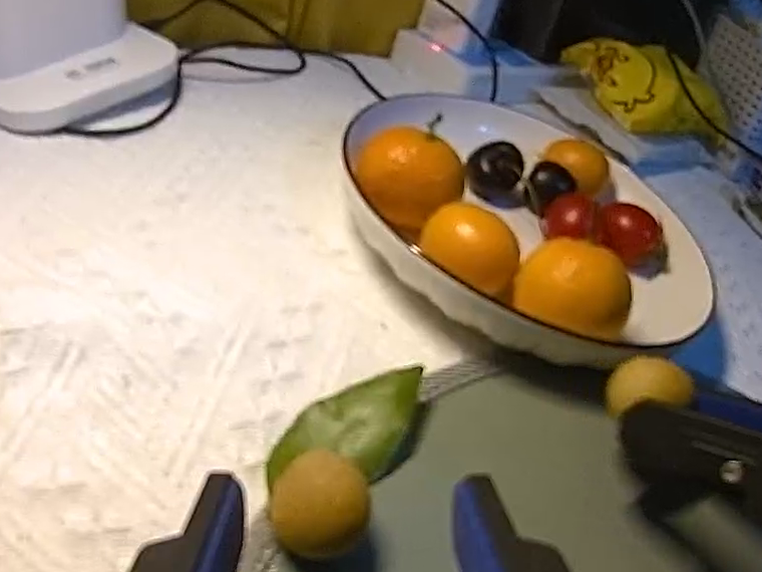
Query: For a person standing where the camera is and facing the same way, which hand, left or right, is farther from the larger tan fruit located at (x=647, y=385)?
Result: left
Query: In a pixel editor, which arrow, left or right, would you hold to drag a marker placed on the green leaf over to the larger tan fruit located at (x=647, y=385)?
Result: right
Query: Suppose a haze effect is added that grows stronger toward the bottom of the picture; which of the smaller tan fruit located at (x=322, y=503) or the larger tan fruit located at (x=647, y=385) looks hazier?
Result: the smaller tan fruit
